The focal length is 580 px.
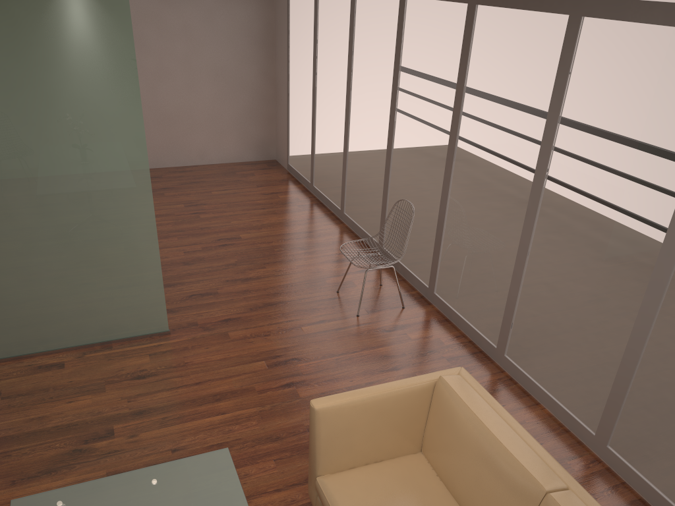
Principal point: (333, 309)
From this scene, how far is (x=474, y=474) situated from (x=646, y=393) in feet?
4.21

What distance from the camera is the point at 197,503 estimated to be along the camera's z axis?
2.49 metres

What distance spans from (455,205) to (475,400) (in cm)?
230

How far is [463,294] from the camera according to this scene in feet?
15.6

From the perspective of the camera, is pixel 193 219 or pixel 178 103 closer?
pixel 193 219

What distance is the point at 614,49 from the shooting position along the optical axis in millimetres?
3055

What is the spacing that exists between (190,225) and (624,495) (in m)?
5.02

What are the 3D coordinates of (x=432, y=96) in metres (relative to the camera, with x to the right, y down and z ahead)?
(0.80, -1.72, 4.69)

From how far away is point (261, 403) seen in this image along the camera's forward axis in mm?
3942

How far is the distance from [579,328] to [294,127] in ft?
17.8

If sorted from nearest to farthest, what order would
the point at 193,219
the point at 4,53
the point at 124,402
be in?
the point at 4,53
the point at 124,402
the point at 193,219

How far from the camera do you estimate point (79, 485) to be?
8.37ft

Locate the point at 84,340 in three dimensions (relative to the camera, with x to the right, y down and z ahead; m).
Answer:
(-1.88, 0.24, 4.40)

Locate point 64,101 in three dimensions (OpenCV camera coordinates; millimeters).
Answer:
(-1653, -1285, 3586)

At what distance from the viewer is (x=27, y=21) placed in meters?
3.32

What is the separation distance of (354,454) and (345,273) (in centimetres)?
301

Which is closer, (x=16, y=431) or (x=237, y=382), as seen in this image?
(x=16, y=431)

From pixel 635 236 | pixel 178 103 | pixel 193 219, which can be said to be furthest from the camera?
pixel 178 103

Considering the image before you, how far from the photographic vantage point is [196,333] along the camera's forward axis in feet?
15.3

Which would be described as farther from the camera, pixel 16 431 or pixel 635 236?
pixel 16 431

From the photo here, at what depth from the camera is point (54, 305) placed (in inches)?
164

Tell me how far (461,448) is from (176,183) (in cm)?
624

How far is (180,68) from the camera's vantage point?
784 centimetres
